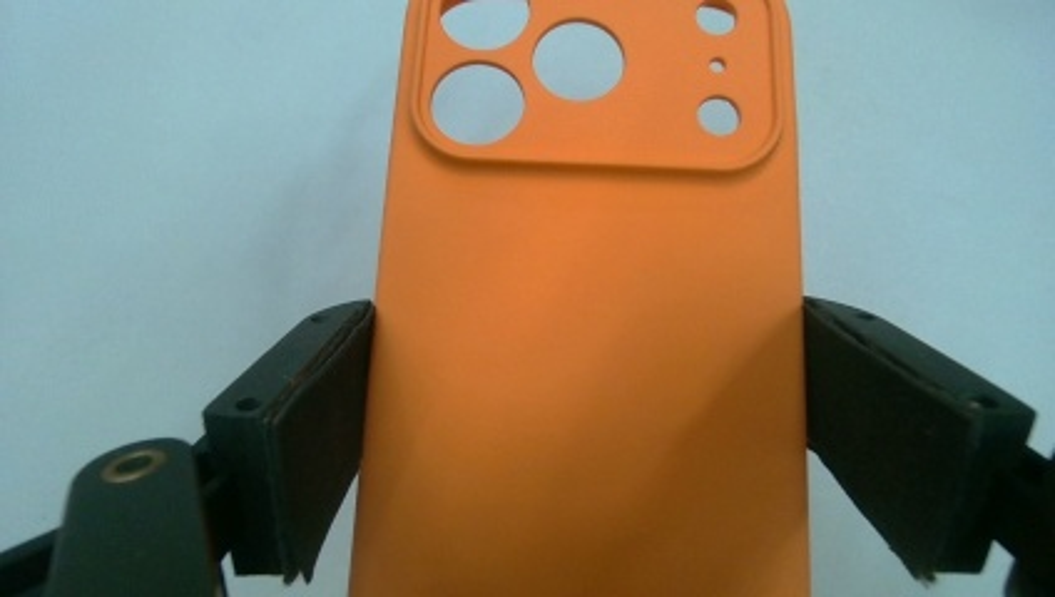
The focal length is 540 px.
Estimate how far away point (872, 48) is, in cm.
19.7
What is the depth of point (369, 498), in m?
0.08
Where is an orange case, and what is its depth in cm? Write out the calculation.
Pixel: (583, 458)
Edges: (376, 298), (799, 298)
Apparent span = 799 − 376 = 423 px
Real span ≈ 6.6 cm
Distance = focal length × real span ÷ apparent span = 540 × 6.6 ÷ 423 = 8.4 cm
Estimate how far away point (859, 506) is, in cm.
7.4
